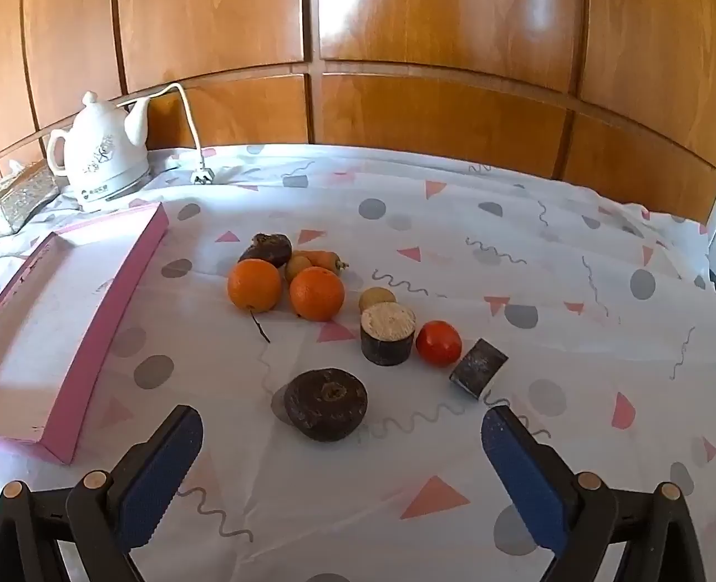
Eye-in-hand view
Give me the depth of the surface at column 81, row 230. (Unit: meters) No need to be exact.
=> 0.32 m
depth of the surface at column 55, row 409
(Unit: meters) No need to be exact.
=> 0.13 m
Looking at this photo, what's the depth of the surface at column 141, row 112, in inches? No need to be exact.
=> 16 in
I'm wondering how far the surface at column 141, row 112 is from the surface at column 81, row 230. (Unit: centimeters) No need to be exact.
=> 22 cm
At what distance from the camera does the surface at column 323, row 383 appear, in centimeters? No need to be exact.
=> 18 cm
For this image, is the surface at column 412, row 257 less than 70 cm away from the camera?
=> Yes
